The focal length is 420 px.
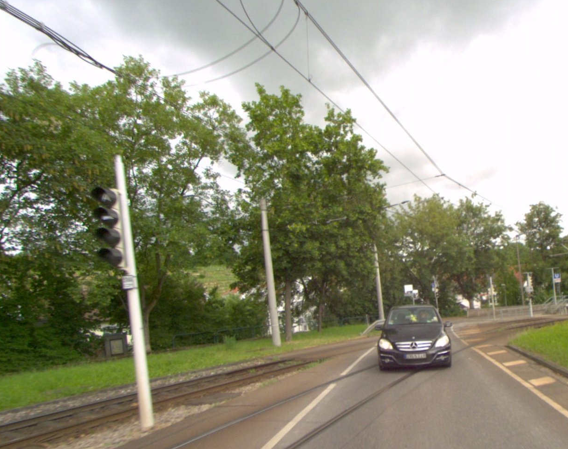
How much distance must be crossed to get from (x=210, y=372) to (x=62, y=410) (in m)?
4.51

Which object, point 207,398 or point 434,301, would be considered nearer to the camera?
point 207,398

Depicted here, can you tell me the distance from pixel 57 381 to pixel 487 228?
1719 inches

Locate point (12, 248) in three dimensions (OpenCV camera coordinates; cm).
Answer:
(-904, 111, 1818)

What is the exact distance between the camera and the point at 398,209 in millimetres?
45341

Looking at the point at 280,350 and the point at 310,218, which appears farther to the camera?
the point at 310,218

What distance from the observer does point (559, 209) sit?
53.7m

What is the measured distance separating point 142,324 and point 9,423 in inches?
636

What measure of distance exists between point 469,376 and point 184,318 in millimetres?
22529

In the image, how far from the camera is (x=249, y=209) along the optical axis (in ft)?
70.9

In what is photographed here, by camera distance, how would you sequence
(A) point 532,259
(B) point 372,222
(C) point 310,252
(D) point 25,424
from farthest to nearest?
(A) point 532,259 → (B) point 372,222 → (C) point 310,252 → (D) point 25,424

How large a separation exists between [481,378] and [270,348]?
12.8 m

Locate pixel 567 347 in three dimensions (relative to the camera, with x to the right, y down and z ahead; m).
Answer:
(8.15, 3.38, 10.29)

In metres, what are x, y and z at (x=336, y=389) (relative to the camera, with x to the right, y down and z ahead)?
(1.08, 3.38, 8.46)

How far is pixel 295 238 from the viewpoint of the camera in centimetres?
2150

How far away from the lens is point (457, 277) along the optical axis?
4380 cm

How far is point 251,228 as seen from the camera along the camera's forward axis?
23.3 meters

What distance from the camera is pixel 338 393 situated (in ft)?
26.3

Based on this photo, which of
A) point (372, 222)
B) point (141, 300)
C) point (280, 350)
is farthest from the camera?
point (141, 300)

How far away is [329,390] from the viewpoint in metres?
8.37

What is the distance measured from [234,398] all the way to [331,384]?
219cm

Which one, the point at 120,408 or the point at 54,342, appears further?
the point at 54,342

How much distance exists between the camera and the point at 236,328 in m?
30.0
